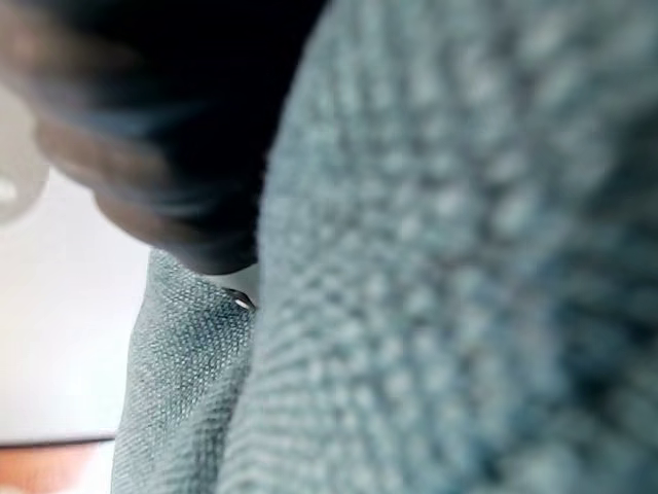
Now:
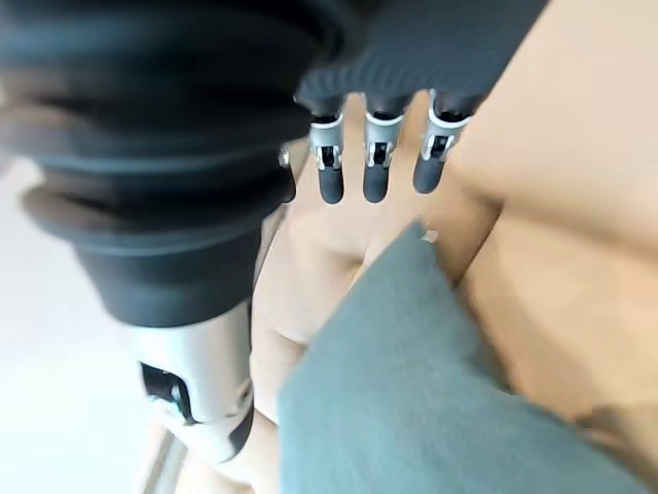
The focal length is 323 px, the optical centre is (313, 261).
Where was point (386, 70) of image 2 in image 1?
moved
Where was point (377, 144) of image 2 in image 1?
moved
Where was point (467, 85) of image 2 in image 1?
moved
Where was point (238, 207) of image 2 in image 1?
on the gripper
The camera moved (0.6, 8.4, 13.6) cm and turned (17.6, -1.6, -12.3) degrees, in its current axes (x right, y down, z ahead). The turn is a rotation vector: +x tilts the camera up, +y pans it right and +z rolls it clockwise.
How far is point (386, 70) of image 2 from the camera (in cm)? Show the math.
Same point in image 1: it moved, so can't triangulate
Depth ≈ 6.2 cm
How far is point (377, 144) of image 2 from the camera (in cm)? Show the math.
Same point in image 1: it moved, so can't triangulate
Depth ≈ 14.5 cm
